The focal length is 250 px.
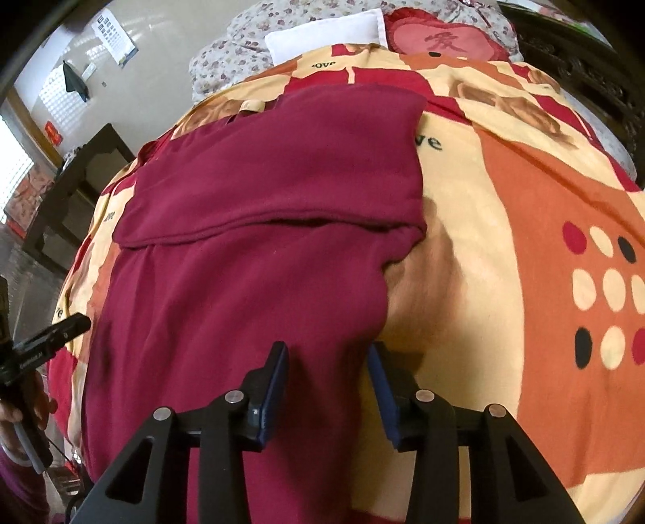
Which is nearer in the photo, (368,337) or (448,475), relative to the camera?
(448,475)

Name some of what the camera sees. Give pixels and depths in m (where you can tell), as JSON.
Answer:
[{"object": "blanket", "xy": [524, 241], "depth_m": 0.147}, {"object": "red heart cushion", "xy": [443, 38]}]

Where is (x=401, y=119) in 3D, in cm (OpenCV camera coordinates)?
(6.4, -14.0, 16.7)

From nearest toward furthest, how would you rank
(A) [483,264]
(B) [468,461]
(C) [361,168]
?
1. (B) [468,461]
2. (A) [483,264]
3. (C) [361,168]

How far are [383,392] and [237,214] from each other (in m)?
0.175

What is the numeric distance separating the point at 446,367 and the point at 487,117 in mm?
268

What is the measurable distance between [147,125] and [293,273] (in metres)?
1.825

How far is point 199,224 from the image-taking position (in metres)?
0.215

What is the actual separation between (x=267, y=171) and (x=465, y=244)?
17.6cm

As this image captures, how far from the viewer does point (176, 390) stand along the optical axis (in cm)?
15.1

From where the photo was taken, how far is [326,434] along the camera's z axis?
0.366 feet

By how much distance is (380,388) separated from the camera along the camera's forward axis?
92 millimetres

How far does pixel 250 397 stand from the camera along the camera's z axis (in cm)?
7.8

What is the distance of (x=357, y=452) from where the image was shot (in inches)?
4.46

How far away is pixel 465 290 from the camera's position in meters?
0.139

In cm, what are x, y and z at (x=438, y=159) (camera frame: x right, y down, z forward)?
(9.7, -10.8, 17.6)

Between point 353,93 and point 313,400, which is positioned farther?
point 353,93

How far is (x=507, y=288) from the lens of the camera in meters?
0.135
